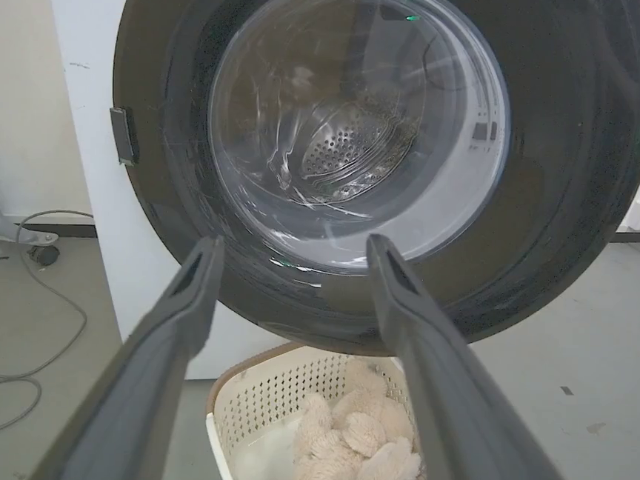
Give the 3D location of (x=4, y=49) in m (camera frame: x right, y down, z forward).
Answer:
(-0.746, -0.452, 0.768)

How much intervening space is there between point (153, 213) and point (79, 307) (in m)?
0.553

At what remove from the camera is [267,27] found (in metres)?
0.388

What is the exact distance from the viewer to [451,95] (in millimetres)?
452

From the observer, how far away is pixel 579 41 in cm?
29.1

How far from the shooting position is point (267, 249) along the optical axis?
493 millimetres

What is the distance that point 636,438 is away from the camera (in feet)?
2.154

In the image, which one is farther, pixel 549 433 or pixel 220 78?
pixel 549 433

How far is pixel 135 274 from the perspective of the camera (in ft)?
1.675

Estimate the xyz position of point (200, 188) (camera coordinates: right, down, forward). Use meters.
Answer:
(-0.150, -0.064, 0.442)

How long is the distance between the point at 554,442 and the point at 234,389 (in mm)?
557

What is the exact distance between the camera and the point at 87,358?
695mm

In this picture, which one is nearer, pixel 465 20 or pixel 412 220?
pixel 465 20

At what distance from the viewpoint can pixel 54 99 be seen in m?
0.841

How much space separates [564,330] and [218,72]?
95.1 cm

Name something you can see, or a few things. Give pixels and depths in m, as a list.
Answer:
- door (379, 138): 0.508 m

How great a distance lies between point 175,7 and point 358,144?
28.1 centimetres

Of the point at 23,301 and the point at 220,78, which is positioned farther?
the point at 23,301
